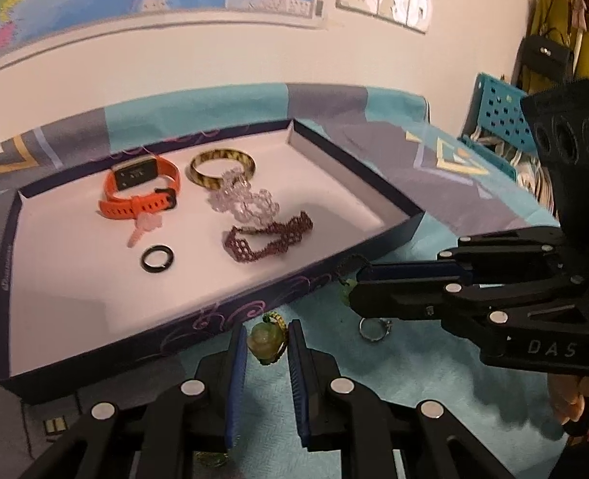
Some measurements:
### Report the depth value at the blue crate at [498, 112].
662 millimeters

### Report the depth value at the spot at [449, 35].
502 millimeters

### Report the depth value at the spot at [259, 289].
144 millimeters

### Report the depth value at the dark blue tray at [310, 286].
175 millimeters

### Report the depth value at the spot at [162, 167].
239 millimeters

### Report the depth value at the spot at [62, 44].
198 millimeters

